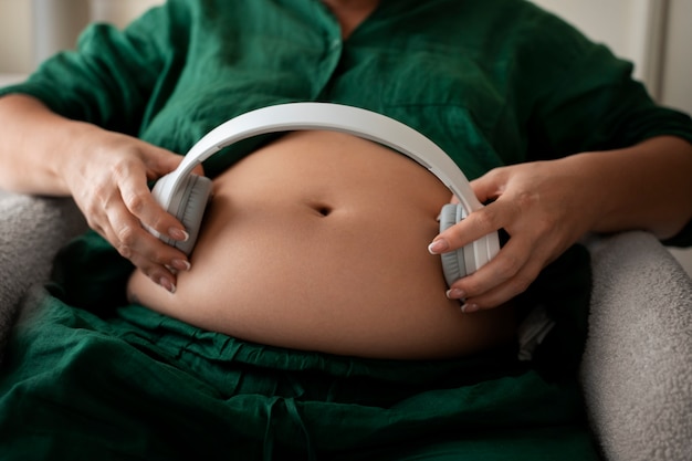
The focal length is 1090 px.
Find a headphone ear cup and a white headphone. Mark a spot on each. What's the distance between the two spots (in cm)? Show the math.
Headphone ear cup: pixel (452, 257), depth ~ 94.4 cm
White headphone: pixel (334, 119), depth ~ 86.2 cm
Difference across the image ~ 15.0 cm
Depth difference = 94.4 - 86.2 = 8.2 cm
Distance = sqrt(difference across the image**2 + depth difference**2) = sqrt(15.0**2 + 8.2**2) = 17.1 cm
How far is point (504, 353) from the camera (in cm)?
102.6
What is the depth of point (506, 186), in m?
0.978
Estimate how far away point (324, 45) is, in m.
1.191
